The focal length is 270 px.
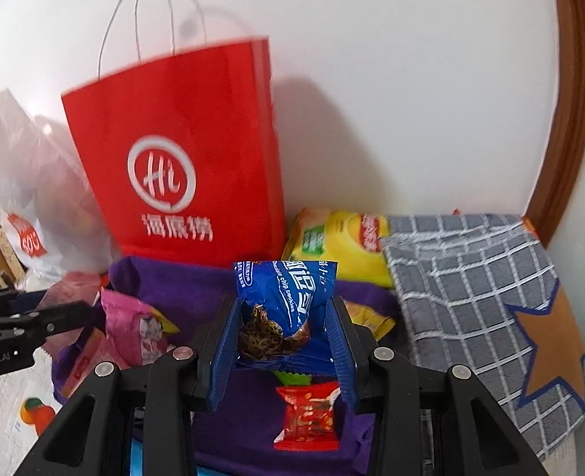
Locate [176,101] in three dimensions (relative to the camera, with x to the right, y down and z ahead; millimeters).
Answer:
(-96, -115, 187)

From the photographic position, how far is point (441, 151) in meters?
0.324

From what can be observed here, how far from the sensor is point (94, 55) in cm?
24.0

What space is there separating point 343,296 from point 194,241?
0.177 meters

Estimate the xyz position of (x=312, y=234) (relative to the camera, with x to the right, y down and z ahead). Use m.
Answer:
(0.024, -0.005, 0.325)

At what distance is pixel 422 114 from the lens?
0.974ft

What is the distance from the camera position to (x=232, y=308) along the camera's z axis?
104 millimetres

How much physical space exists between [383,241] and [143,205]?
0.901ft

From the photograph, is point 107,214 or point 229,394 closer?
point 229,394

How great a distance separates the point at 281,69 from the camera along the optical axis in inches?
10.91

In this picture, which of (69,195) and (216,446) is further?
(69,195)

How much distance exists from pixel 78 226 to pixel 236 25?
1.098ft

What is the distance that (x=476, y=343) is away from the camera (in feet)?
0.710

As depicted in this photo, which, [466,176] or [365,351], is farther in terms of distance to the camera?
[466,176]

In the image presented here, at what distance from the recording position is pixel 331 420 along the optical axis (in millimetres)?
175

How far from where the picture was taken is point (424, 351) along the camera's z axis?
19.4cm

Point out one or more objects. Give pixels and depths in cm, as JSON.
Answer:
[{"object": "darker pink packet", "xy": [135, 326], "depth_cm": 21.0}, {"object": "yellow chip bag", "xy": [339, 244], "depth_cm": 31.7}, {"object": "blue chocolate chip cookie packet", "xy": [284, 302], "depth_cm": 11.1}, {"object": "small red wrapped candy", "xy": [308, 417], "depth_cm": 17.5}, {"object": "grey checked fabric box", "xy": [481, 287], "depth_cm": 26.2}]

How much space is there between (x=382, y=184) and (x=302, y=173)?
0.117 m
